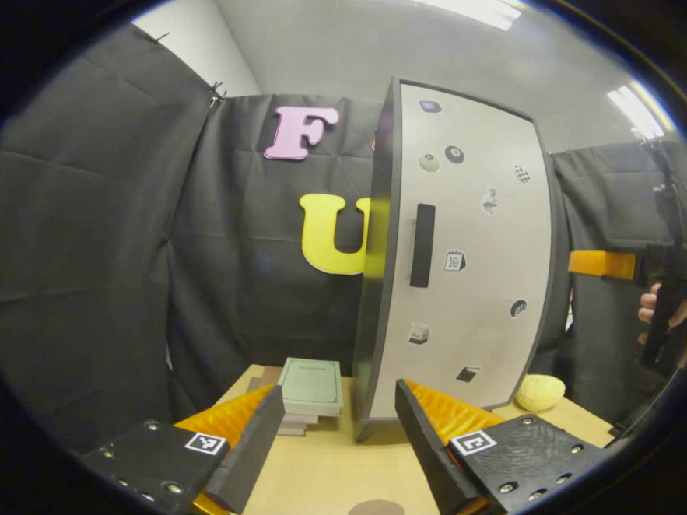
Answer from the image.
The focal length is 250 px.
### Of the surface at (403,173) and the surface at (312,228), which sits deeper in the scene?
surface at (312,228)

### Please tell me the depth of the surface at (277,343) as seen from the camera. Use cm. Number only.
94.4

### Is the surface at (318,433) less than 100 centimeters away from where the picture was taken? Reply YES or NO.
YES

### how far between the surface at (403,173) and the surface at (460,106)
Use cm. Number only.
28.1

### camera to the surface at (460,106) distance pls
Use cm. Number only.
43.9

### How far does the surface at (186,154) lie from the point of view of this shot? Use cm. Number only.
87.0

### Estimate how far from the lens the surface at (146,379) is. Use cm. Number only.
67.3

